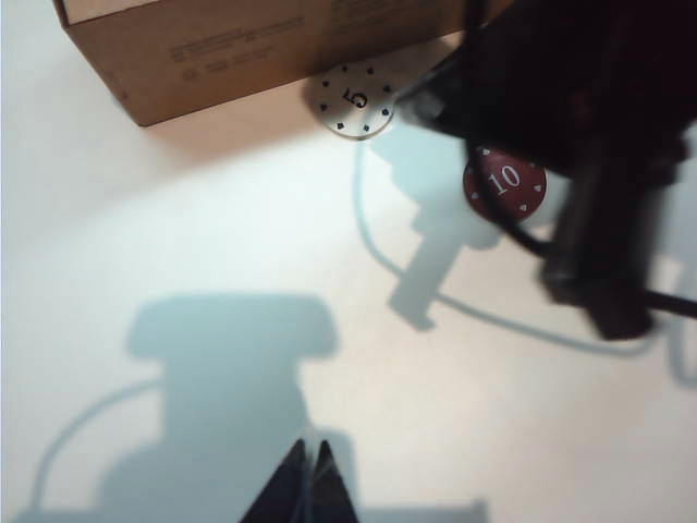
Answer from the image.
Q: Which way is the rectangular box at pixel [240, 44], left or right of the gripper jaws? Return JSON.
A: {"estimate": "left"}
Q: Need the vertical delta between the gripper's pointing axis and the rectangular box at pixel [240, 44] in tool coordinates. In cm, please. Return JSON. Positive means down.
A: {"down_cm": -5.8}
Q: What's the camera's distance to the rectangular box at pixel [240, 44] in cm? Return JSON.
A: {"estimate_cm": 20.9}
